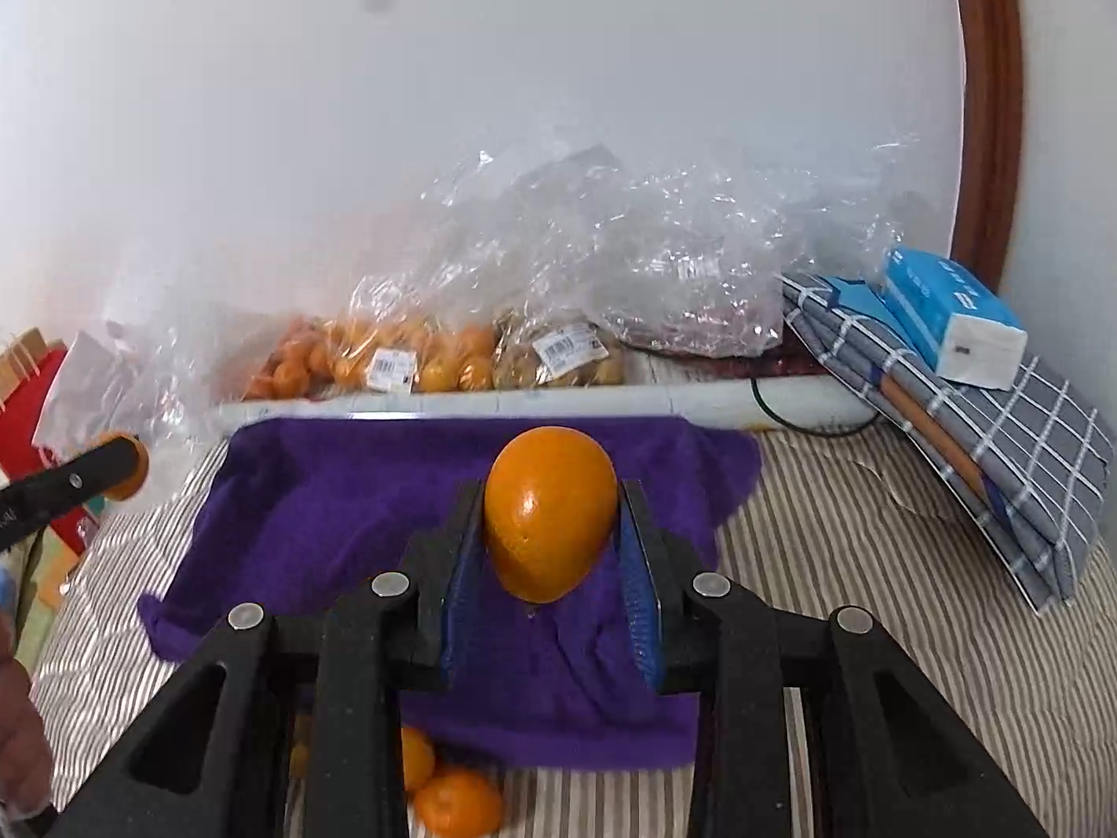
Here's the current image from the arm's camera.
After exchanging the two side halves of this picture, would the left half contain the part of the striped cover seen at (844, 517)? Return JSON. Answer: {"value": "yes"}
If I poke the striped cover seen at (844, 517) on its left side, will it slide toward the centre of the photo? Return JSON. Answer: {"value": "no"}
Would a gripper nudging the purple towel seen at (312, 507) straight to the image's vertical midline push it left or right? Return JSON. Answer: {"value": "right"}
